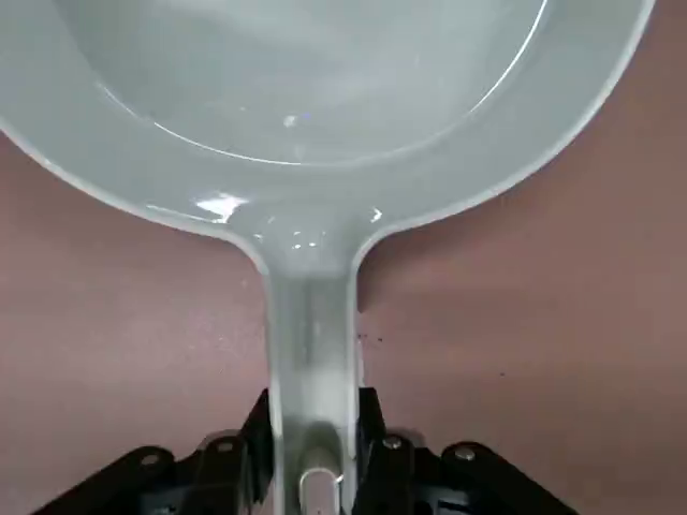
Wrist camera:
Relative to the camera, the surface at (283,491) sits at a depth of 13.2 cm.
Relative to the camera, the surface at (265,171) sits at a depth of 18.2 cm.
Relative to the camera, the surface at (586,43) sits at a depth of 14.4 cm.
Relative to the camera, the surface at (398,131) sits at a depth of 18.6 cm.
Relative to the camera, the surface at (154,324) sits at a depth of 22.5 cm.
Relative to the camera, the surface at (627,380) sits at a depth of 26.2 cm.
